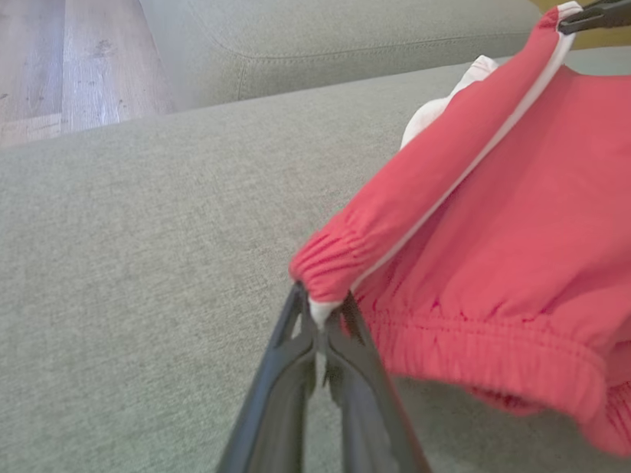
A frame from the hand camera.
So is the point at (511,8) further from the camera than 1100 mm, would you say? (yes/no)
no

How far does the point at (144,288) sit from the point at (404,67) (millimeters)?
446 mm

Find the distance between the point at (11,84) and the camera. Answer in millimeters.
1016 mm

Depth order question: does the point at (524,443) come after the point at (336,11) going away from the camera? (yes/no)
no

Could you work out the distance between the point at (11,84) and the point at (531,6) (millimeters)?
1239 mm

Which is closer: the point at (531,6), the point at (404,67)?
the point at (404,67)

Give the depth of the point at (144,288) relative to the camera. Answer in millimeters.
149 mm

